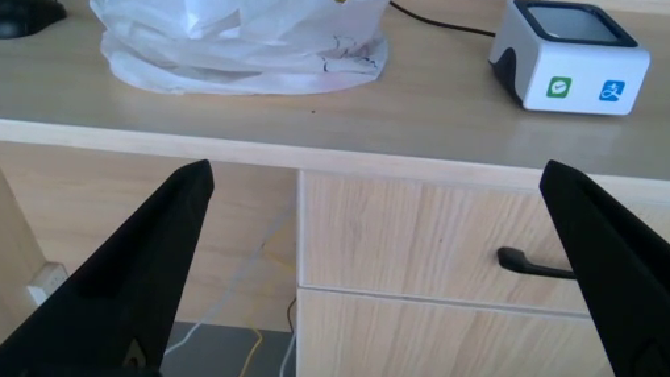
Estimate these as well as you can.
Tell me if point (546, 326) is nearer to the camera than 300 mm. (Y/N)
N.
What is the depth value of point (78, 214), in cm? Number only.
105.3
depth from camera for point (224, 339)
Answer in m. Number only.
1.197
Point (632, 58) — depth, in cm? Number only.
33.6
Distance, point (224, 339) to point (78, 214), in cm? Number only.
49.6
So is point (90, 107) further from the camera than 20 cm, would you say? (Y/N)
Y.
